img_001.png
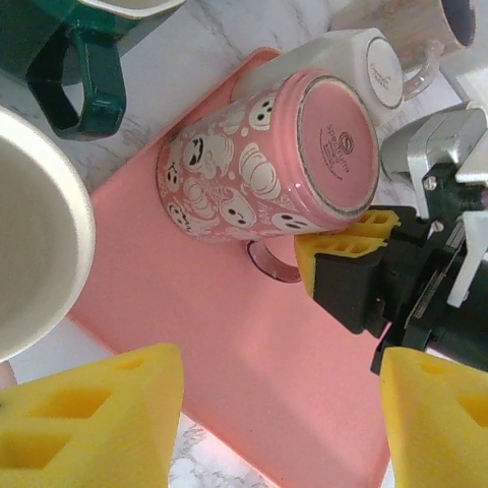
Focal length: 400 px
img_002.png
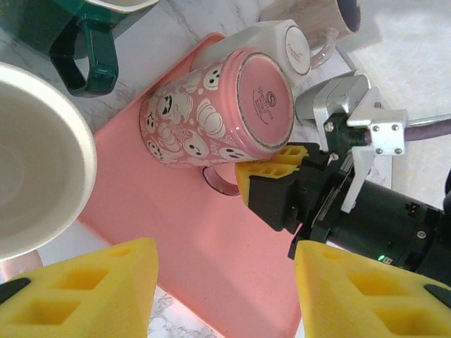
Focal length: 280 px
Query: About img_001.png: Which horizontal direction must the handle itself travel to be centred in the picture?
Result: right
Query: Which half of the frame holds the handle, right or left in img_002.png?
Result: left
